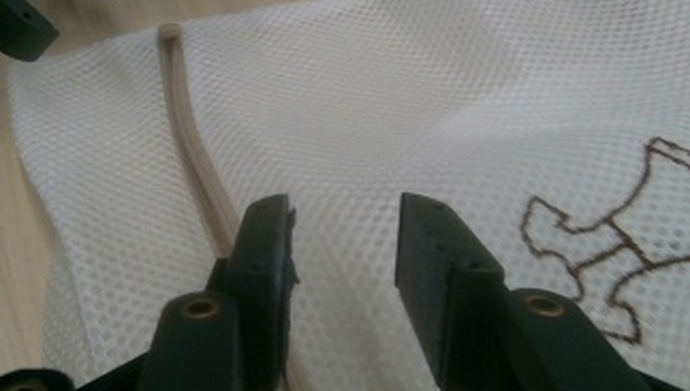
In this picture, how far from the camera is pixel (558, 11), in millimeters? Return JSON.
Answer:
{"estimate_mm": 249}
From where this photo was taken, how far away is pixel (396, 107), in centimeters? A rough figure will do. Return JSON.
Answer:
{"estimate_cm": 21}
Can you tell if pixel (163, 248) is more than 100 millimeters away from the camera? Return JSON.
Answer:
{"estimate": true}
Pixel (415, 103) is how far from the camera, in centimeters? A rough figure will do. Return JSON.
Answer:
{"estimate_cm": 21}
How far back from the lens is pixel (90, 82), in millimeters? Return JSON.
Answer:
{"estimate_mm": 208}
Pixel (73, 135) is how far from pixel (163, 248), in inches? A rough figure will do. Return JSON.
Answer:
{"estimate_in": 3}
